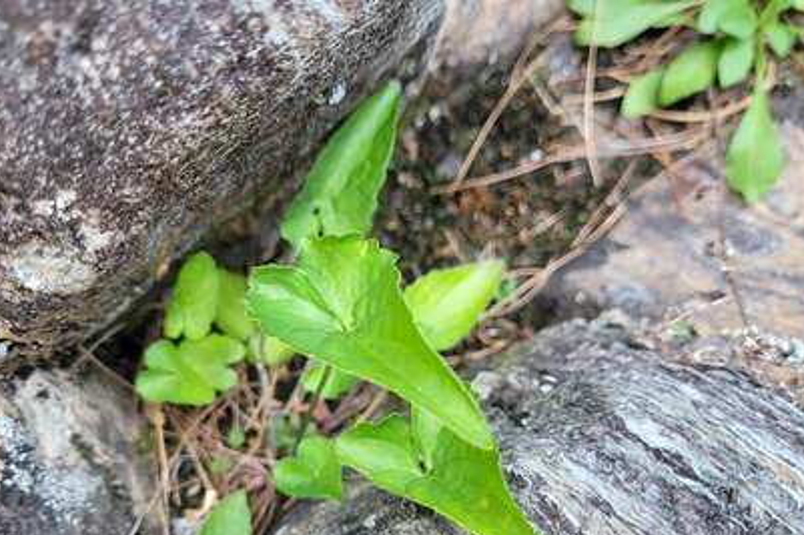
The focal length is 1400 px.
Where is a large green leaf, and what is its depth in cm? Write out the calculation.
Position in the image: (361, 327)
Edge pixels: (261, 267), (492, 435)
Span in pixels = √((492 − 261)² + (435 − 267)²) = 286 px
Physical span ≈ 6.8 cm
Depth = focal length × physical span ÷ span in pixels = 1400 × 6.8 ÷ 286 = 33.3 cm
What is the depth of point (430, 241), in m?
0.443
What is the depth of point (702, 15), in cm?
42.3
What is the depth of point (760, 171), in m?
0.419
